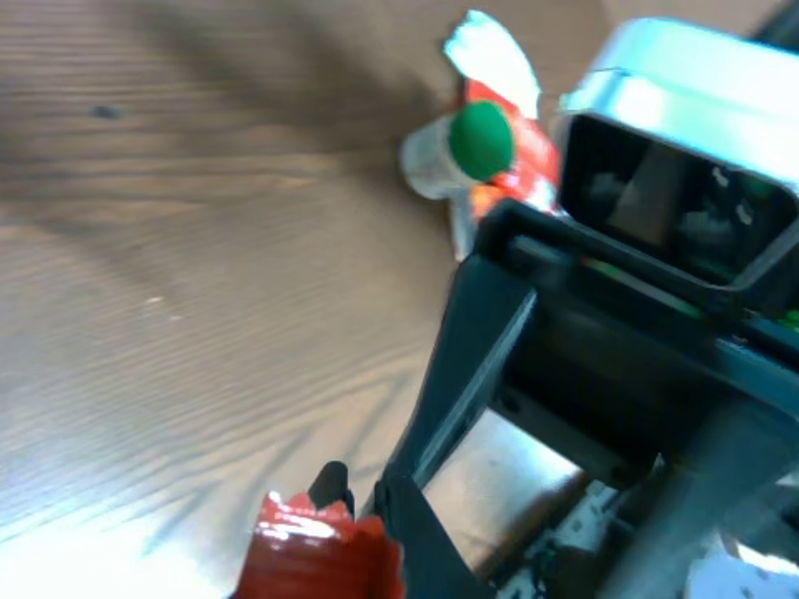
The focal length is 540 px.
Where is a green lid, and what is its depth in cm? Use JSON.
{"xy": [481, 135], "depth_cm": 45.1}
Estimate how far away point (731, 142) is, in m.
0.087
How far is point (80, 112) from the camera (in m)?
0.342
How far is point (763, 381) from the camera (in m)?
0.126
